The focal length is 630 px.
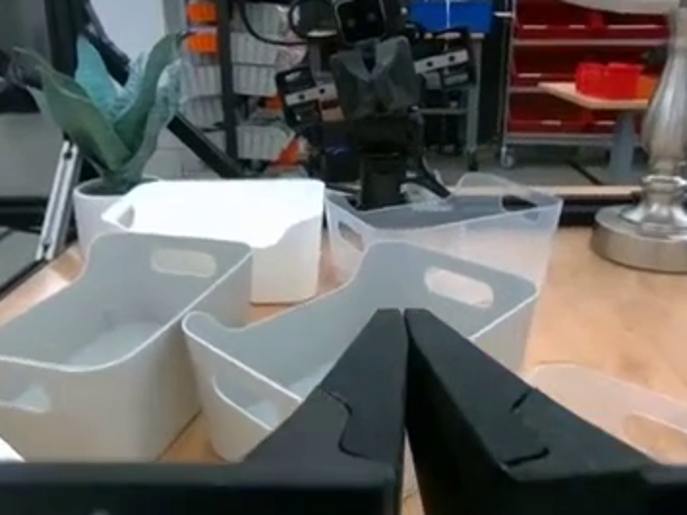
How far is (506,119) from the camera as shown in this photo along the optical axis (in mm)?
4123

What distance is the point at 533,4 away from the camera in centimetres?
402.0

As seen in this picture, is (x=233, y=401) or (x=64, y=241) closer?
(x=233, y=401)

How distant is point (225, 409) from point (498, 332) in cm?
15.3

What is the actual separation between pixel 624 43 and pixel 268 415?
4329mm

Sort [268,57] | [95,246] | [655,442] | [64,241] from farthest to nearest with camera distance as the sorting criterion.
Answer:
[268,57] > [64,241] > [95,246] > [655,442]

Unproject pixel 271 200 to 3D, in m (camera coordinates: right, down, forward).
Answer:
(-0.071, -0.057, 0.623)

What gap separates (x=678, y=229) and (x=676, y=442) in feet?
1.01

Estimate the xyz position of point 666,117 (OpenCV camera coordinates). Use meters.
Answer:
(0.309, -0.135, 0.594)

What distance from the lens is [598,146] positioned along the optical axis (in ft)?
13.23

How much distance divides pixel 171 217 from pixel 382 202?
24.8 centimetres

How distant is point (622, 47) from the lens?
156.10 inches

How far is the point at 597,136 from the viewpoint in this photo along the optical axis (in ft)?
13.11

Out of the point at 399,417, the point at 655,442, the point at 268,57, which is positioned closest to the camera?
the point at 399,417

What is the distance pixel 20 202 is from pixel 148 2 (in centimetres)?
425.2

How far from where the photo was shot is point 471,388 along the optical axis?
2.97 inches

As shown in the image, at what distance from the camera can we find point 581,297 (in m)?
0.56

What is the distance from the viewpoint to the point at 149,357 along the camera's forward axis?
33.6 cm

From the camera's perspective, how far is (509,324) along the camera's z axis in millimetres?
358

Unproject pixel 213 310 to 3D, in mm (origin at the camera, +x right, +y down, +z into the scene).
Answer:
(-82, 33, 402)

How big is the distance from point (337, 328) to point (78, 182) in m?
0.42

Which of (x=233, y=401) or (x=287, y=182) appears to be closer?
(x=233, y=401)

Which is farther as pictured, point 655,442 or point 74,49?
point 74,49
